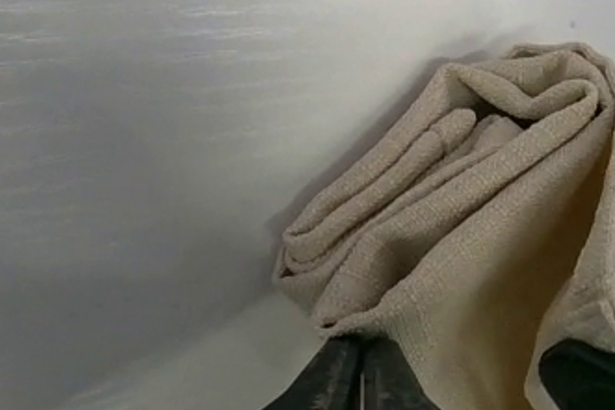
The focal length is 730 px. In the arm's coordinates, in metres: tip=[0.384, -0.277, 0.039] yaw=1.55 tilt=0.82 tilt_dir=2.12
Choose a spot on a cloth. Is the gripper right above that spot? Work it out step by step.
Cloth: pixel (467, 243)
Going straight down, the gripper lands at: (285, 297)
Offset right in the picture ≈ 0.018 m
Offset up in the picture ≈ 0.021 m
Picture right, in the arm's axes = (cos(yaw), sin(yaw)) = (cos(1.55), sin(1.55)) = (0.021, 1.000)
Picture up, in the arm's axes = (-sin(yaw), cos(yaw)) = (-1.000, 0.021)
Move = offset right * picture right + offset up * picture up = 0.018 * (0.021, 1.000) + 0.021 * (-1.000, 0.021) = (-0.021, 0.018) m
Target = tip + move = (0.384, -0.277) + (-0.021, 0.018) = (0.363, -0.259) m
Distance to move = sqrt((-0.021)^2 + 0.018^2) = 0.028 m
Lined up (within 0.02 m)? 0.028 >= 0.02, so no
